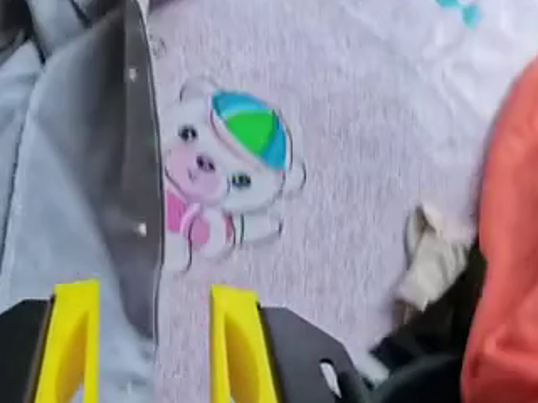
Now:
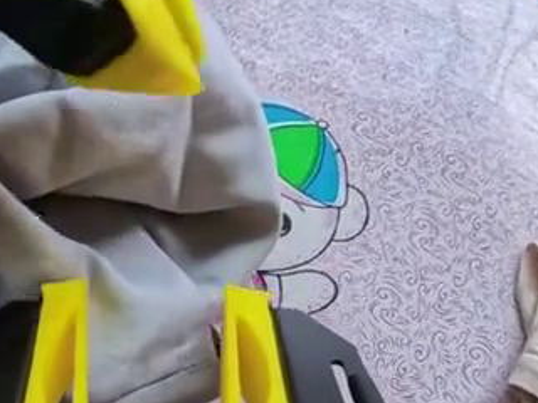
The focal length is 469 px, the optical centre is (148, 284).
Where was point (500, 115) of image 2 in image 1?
[409, 111]
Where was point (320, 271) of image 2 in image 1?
[270, 214]
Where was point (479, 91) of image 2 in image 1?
[396, 92]
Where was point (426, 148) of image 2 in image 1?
[350, 133]
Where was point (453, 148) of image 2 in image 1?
[370, 134]
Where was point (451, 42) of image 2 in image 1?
[381, 52]
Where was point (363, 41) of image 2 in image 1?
[314, 46]
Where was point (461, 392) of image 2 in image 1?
[362, 298]
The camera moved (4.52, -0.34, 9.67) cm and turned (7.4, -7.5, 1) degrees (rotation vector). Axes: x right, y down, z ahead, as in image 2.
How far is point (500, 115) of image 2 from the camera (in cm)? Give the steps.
Same point in image 1: (409, 111)
Lens distortion: too large to triangulate
Depth by eye: about 21.0 cm
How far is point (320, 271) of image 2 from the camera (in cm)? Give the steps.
Same point in image 1: (270, 214)
Lens distortion: too large to triangulate
Depth by eye: about 21.5 cm
